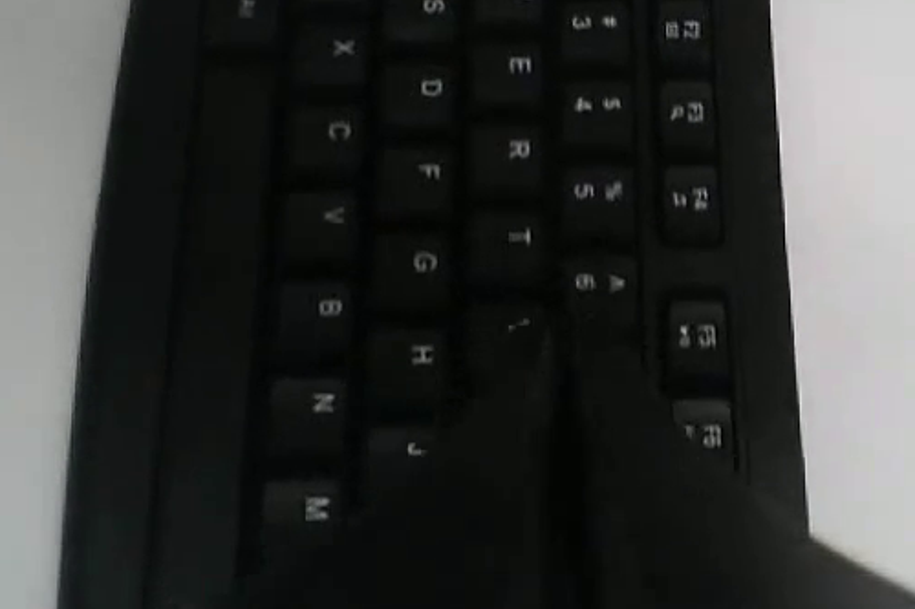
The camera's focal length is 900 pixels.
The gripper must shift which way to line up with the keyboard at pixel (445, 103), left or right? I'd say left.
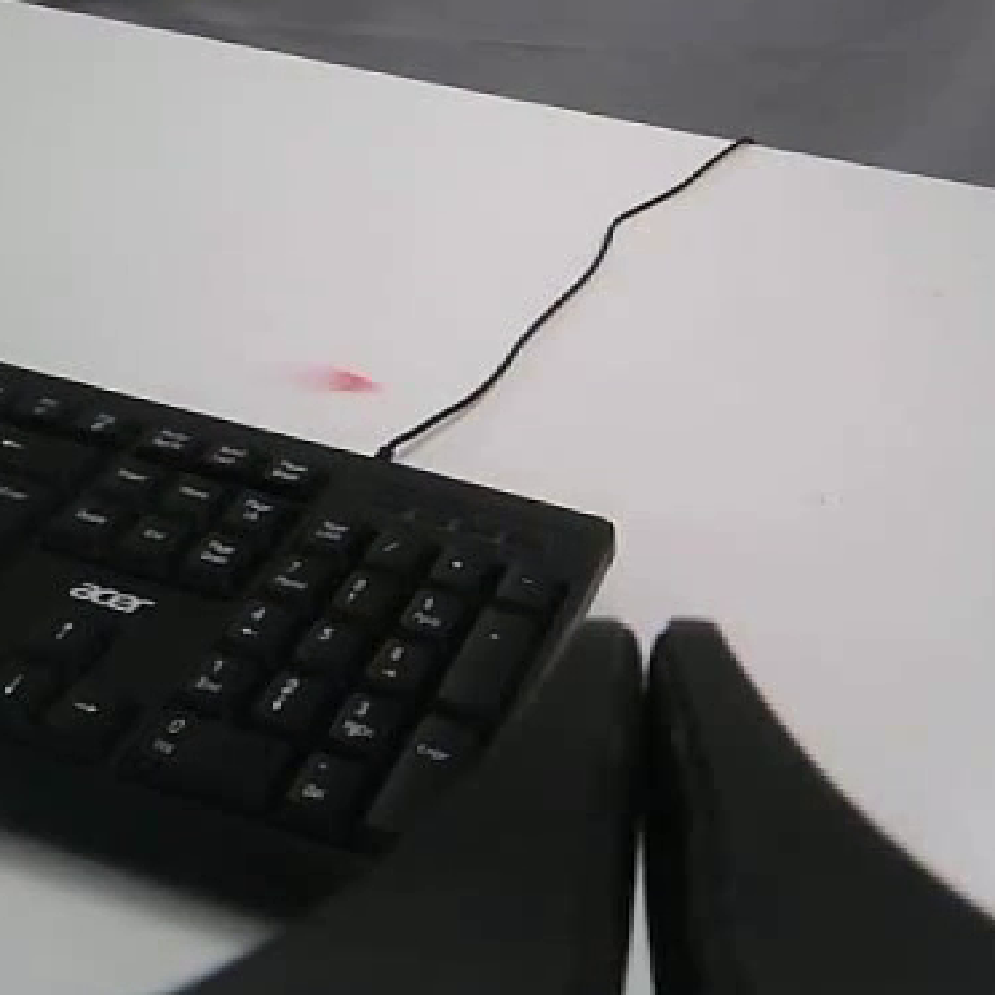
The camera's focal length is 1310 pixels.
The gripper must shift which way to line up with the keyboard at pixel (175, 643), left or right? I'd say left.
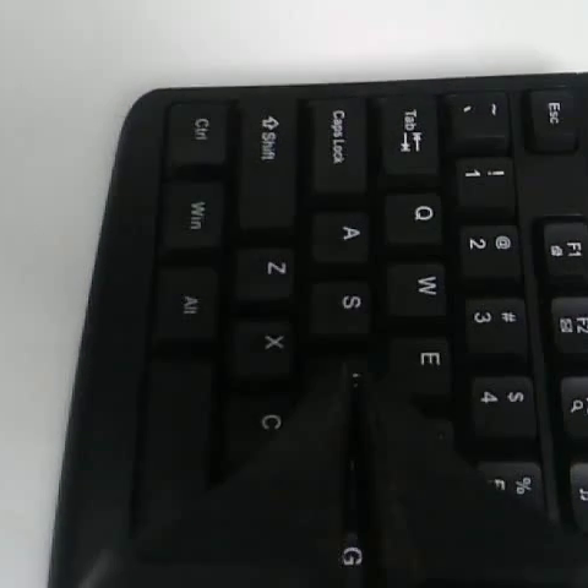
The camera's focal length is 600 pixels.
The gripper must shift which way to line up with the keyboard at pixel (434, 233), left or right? I'd say right.
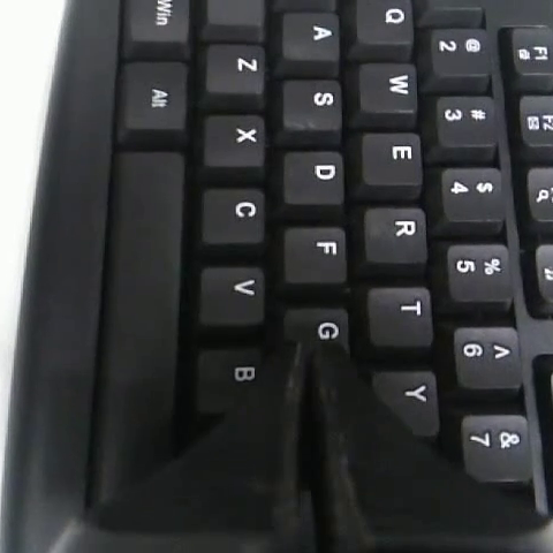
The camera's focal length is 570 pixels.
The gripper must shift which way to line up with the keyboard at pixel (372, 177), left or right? I'd say right.
